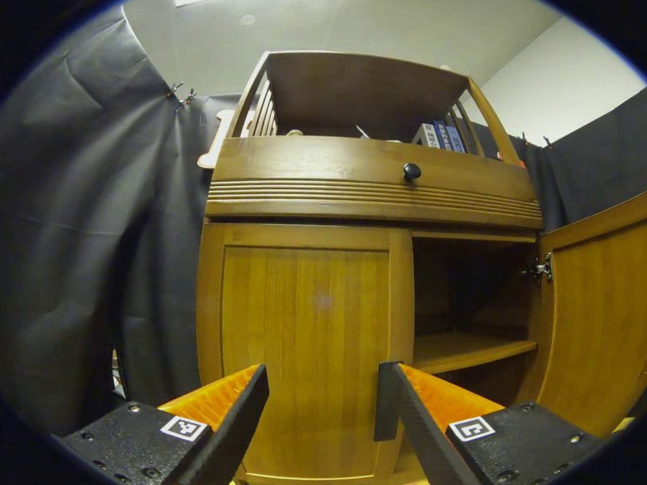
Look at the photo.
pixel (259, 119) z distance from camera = 20.7 inches
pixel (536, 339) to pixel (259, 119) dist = 30.8 inches
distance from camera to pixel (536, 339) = 11.7 inches
